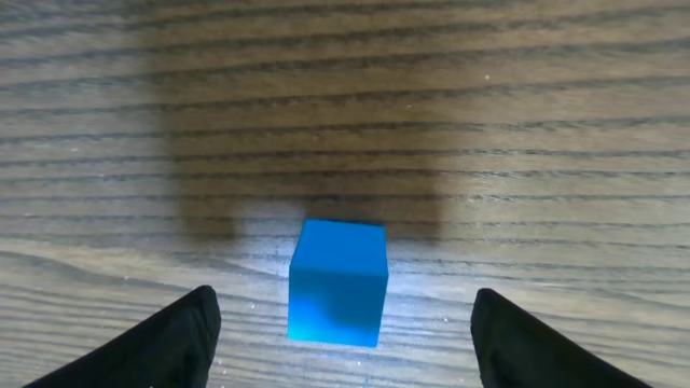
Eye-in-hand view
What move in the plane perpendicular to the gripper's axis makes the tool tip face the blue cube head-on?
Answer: I'd say 0.2 centimetres left and 1.1 centimetres up.
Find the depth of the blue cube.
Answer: Estimated at 9.3 centimetres.
